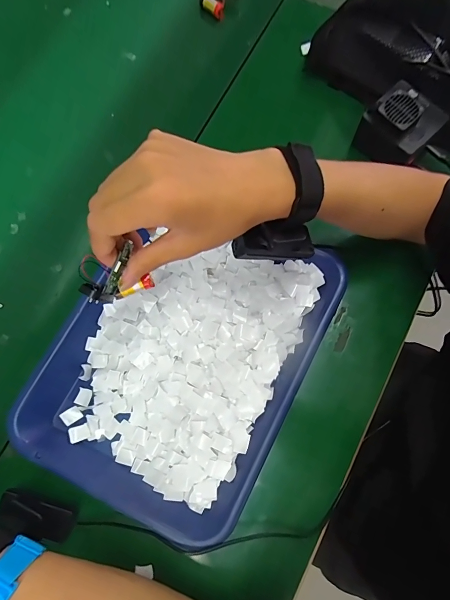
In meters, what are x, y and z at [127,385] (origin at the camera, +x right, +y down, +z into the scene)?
(-0.106, 0.096, 0.368)

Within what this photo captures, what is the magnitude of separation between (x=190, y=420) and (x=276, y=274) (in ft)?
0.625

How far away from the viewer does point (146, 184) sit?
216 millimetres

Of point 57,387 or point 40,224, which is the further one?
point 40,224

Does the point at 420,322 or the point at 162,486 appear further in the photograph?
the point at 420,322

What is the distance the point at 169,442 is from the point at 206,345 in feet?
0.365

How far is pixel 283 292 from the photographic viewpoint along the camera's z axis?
0.393 m

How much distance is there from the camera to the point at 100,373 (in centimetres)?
37.7

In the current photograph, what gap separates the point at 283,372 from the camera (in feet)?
1.190

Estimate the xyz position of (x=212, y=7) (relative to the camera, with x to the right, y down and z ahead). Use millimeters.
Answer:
(-15, -404, 539)

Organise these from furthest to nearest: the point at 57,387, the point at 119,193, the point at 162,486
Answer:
the point at 57,387, the point at 162,486, the point at 119,193

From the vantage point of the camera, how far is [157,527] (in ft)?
0.978

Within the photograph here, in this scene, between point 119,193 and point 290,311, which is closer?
point 119,193

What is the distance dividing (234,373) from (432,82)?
1.329 ft

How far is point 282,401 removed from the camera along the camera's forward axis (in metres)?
0.355

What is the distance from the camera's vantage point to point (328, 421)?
1.175 ft

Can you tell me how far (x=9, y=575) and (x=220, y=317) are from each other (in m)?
0.284

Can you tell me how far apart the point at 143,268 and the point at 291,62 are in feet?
1.447

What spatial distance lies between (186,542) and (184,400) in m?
0.134

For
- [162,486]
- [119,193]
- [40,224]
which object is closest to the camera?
[119,193]

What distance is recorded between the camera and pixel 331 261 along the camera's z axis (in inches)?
15.02

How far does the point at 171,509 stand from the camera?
1.033 feet

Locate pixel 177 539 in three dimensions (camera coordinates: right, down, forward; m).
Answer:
(-0.045, 0.225, 0.294)
